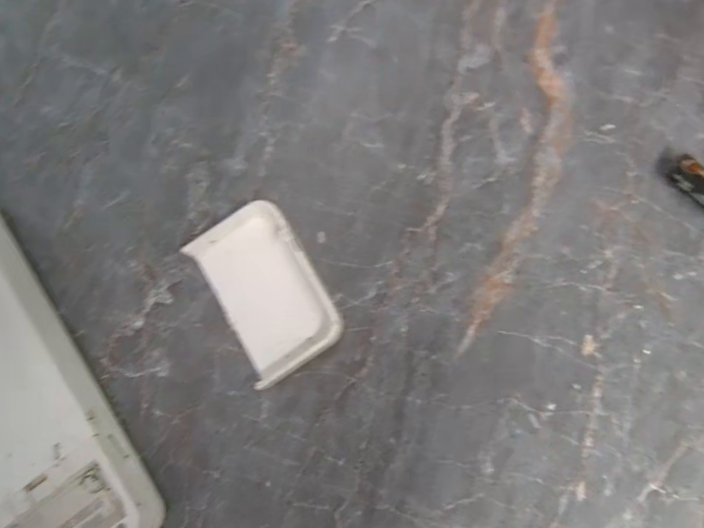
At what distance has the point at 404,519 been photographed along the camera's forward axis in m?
0.195

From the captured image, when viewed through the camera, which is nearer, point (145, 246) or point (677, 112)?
point (677, 112)

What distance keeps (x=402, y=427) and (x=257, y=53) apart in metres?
0.145

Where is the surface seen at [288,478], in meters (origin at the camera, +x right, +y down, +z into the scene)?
(-0.021, 0.073, 0.210)

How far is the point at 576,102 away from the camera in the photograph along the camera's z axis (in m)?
0.205

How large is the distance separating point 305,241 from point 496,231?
7.1 cm

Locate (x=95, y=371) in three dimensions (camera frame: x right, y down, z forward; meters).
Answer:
(-0.093, 0.040, 0.240)

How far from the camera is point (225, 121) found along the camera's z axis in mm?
243

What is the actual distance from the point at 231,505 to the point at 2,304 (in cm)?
10.5

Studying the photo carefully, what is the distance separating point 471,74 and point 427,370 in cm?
10.4

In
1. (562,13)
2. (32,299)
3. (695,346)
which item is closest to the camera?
(695,346)

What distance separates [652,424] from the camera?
0.576 ft

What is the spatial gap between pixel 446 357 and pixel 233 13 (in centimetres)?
15.0

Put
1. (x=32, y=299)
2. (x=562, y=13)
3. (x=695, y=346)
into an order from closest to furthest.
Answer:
(x=695, y=346) → (x=562, y=13) → (x=32, y=299)

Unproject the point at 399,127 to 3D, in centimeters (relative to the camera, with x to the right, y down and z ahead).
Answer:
(2.0, -4.7, 22.2)

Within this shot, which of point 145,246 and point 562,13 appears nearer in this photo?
point 562,13

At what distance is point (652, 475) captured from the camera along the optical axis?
172mm

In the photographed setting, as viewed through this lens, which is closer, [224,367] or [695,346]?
[695,346]

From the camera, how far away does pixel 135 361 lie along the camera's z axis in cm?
23.6

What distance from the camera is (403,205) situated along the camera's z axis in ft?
0.709

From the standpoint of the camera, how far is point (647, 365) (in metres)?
0.180

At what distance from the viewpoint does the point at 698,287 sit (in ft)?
0.590

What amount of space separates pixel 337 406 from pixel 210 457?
51 mm
